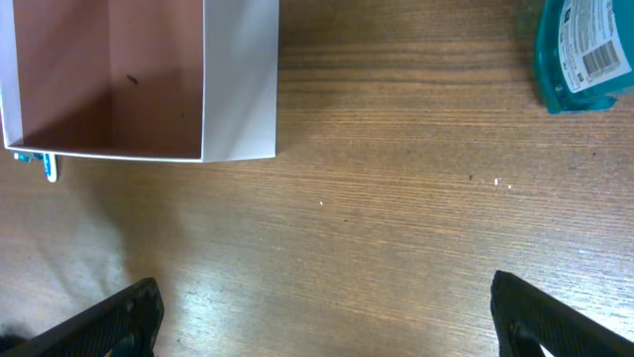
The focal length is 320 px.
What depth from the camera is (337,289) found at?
265 millimetres

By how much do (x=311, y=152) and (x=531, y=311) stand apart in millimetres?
204

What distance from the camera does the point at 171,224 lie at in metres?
0.322

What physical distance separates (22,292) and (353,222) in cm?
46.8

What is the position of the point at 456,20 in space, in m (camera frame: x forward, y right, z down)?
(0.216, 0.096, -0.106)

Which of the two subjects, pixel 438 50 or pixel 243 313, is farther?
pixel 243 313

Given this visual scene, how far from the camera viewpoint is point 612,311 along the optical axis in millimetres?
201

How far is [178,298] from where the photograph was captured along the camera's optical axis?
0.329 meters

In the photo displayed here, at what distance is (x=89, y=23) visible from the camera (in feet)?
0.996

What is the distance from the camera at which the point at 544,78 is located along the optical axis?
188 mm

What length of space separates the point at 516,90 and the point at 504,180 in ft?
0.195

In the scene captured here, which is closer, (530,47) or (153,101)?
(530,47)

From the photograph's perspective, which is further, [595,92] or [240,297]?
[240,297]

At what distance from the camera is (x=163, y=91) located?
1.008 feet

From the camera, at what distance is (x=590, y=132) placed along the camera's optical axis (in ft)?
0.643

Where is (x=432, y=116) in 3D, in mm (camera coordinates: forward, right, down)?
(227, 84, -43)

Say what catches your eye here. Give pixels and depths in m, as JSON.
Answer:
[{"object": "teal bottle", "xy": [580, 55], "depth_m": 0.145}]

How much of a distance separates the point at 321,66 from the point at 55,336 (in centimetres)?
23.0
